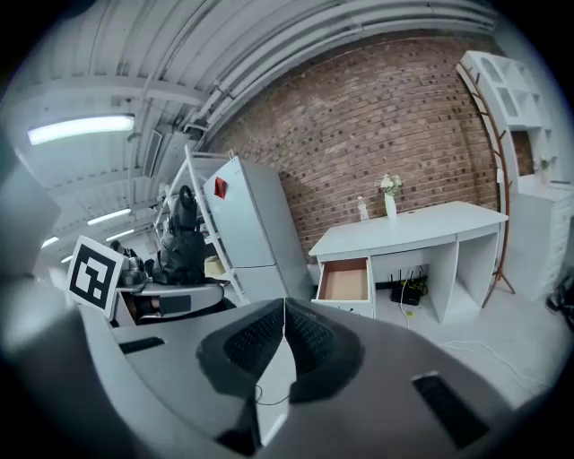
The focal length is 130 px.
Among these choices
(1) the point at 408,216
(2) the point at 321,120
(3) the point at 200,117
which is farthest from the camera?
(3) the point at 200,117

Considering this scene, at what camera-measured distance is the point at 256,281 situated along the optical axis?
1.11 metres

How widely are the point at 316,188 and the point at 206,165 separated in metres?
1.21

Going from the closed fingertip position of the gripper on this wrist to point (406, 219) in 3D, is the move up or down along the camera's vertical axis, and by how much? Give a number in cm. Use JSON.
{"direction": "up", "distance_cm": 13.8}

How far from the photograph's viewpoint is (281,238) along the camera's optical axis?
1114mm

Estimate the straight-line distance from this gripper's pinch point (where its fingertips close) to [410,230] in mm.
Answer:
833

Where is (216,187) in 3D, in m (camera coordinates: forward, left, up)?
(0.954, 0.540, 0.337)

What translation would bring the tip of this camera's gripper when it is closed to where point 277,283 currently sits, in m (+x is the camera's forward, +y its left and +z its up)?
(0.895, 0.062, -0.351)

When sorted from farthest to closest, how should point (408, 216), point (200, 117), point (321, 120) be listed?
point (200, 117)
point (321, 120)
point (408, 216)

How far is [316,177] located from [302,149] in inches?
12.11

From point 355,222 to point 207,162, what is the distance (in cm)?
161.1

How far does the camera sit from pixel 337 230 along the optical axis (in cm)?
107.8

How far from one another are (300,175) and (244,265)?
3.233ft

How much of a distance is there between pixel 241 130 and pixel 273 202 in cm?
110.7

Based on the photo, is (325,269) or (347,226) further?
(347,226)

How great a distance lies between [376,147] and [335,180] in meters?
0.44

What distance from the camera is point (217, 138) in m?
1.59

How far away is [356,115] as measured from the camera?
849 millimetres

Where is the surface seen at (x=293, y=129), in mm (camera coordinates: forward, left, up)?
(1129, -70, 986)

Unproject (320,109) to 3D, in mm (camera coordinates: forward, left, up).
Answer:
(958, -307, 1094)

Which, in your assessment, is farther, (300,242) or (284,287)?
(300,242)

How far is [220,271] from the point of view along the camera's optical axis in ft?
4.25

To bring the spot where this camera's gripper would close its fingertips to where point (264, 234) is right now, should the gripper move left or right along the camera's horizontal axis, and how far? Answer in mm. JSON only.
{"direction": "left", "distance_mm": 149}

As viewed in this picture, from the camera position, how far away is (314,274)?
1454 mm

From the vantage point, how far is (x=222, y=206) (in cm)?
101.7

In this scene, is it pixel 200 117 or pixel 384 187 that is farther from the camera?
pixel 200 117

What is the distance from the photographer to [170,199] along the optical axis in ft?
4.88
